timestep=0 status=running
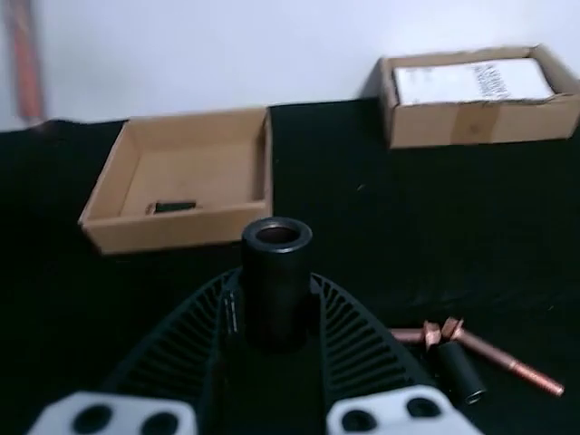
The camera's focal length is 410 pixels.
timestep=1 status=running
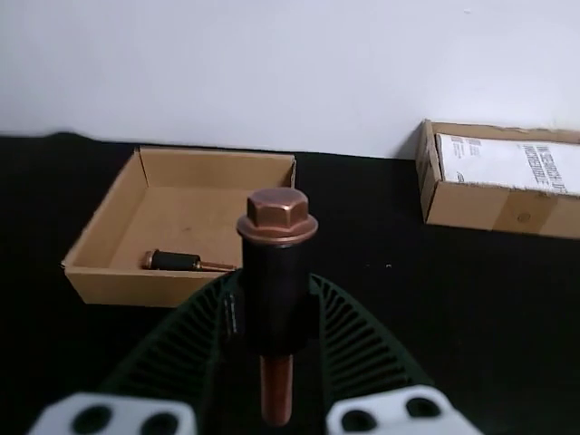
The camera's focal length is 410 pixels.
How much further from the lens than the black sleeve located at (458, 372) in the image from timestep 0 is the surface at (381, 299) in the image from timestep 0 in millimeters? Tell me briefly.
About 53mm further away.
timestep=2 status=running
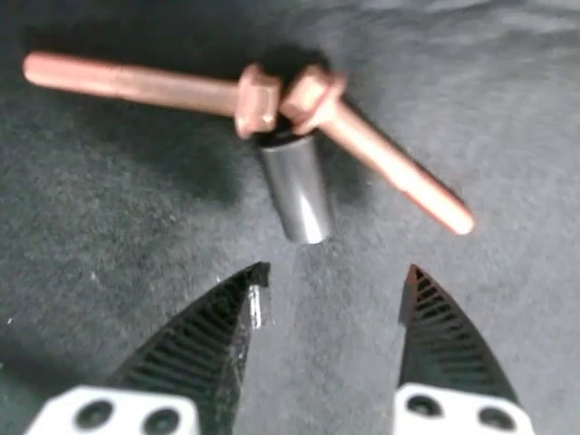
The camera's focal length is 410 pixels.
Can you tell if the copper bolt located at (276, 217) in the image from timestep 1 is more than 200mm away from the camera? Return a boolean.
False
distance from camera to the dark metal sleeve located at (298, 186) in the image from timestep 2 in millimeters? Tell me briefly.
Around 131mm.
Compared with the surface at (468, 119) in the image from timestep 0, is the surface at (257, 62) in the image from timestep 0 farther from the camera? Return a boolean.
True
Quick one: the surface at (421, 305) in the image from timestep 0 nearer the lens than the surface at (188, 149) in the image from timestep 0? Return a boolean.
True
